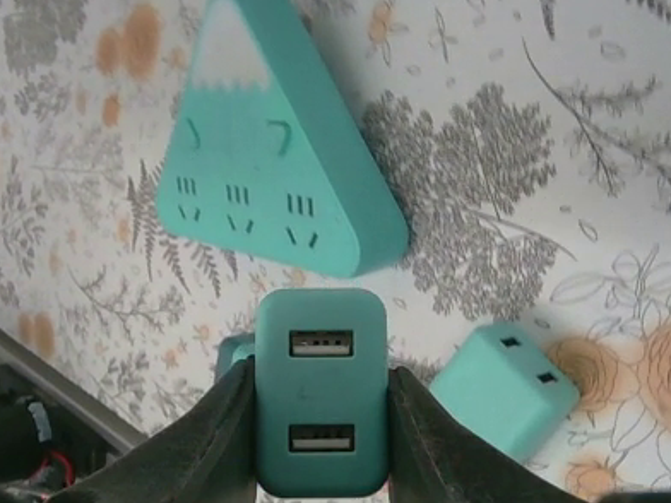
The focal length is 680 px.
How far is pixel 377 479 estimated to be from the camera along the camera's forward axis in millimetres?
82

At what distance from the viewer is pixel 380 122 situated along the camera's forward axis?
29.5 centimetres

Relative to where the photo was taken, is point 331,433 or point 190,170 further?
point 190,170

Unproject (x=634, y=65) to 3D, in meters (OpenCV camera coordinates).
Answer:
(0.096, -0.060, 0.221)

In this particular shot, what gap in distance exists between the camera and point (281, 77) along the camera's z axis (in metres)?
0.276

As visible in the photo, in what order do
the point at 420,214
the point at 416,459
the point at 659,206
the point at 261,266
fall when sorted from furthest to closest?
1. the point at 261,266
2. the point at 420,214
3. the point at 659,206
4. the point at 416,459

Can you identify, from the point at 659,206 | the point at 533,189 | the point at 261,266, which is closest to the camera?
the point at 659,206

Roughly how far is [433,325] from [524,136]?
84 millimetres

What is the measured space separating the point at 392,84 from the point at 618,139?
0.332 feet

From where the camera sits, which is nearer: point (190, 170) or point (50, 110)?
point (190, 170)

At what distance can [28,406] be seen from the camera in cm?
54.2

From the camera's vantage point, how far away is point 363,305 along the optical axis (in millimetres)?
132

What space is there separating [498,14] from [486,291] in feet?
0.340

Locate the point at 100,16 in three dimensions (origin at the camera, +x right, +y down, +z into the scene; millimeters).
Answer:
(-160, -159, 464)

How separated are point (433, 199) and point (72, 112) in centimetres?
33.4

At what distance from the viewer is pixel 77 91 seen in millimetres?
492

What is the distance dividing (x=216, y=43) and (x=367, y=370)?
0.211 metres

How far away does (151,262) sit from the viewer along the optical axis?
43.1 cm

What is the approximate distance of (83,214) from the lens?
49.5 cm

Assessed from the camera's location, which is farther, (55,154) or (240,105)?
(55,154)

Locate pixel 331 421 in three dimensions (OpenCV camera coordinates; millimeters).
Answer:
(-1, 27, 105)

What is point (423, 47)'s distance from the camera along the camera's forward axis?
0.913 ft

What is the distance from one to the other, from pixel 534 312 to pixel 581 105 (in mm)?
74
